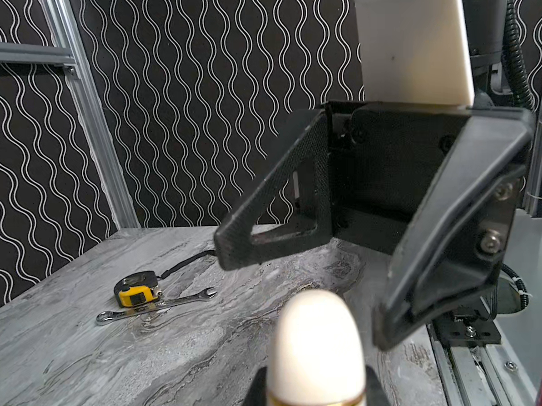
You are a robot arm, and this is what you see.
quick q: the surface at column 286, row 133 farther from cam than the surface at column 16, row 277? (Y/N)
N
Is the surface at column 477, row 121 less than 20 centimetres out from the lens? (Y/N)
Y
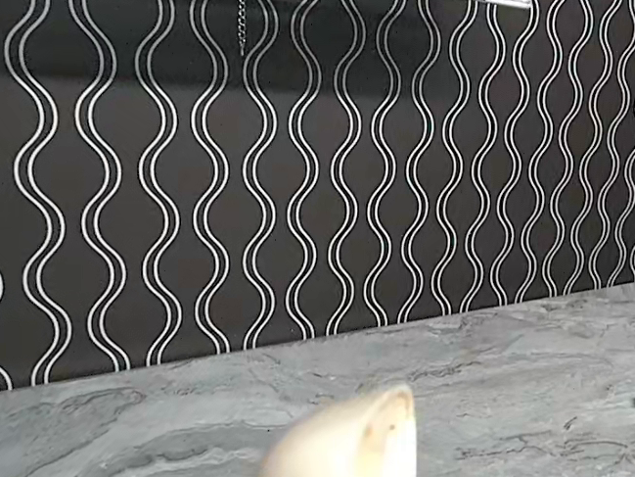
Is the surface at column 452, row 174 less than 31 centimetres out from the lens? (Y/N)
N
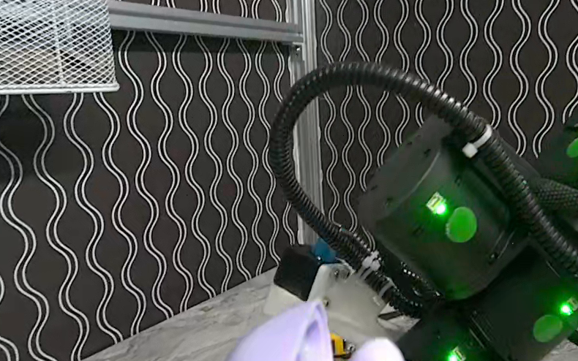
Is the surface at column 201, row 199 less than 200 centimetres out from the lens? (Y/N)
Y
